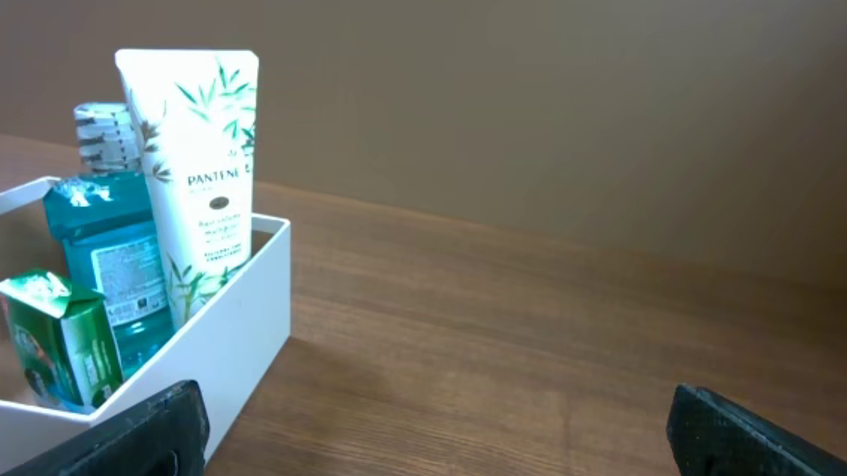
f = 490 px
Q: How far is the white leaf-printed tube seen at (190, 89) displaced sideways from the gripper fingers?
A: left: 143 mm
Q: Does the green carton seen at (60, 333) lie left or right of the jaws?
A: left
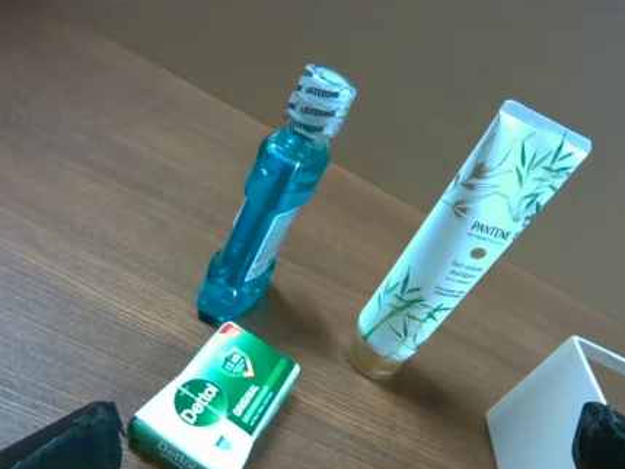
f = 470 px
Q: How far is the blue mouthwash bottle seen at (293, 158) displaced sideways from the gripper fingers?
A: left: 30 mm
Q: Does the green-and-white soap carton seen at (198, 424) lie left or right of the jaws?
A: left
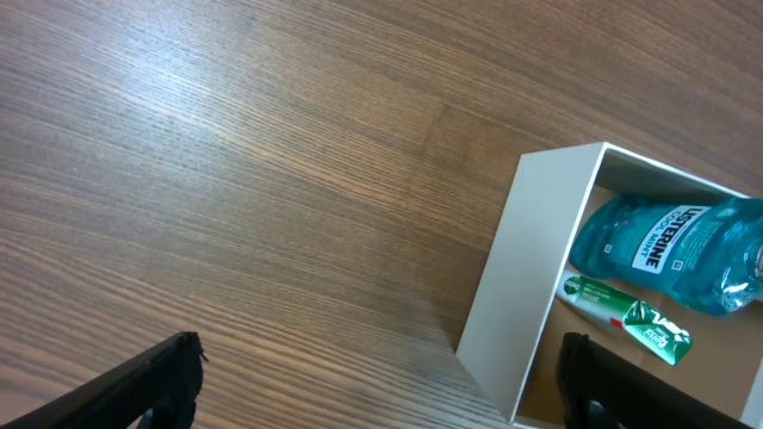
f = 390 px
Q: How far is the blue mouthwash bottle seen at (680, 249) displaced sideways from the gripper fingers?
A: right: 189 mm
